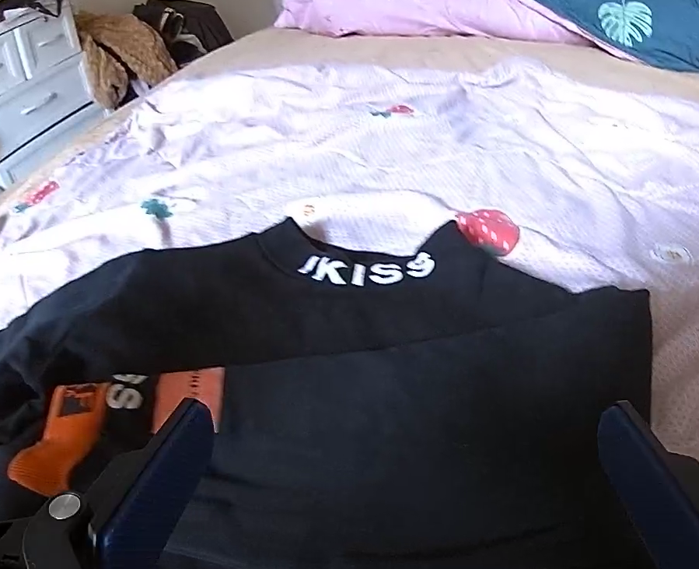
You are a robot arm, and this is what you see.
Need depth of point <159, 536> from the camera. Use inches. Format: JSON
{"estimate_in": 3.2}

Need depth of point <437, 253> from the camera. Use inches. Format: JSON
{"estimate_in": 12.6}

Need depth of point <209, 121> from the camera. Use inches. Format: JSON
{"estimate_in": 24.6}

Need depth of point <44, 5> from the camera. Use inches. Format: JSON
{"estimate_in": 46.1}

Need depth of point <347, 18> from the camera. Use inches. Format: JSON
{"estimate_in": 42.2}

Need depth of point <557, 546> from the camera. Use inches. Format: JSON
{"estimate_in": 6.3}

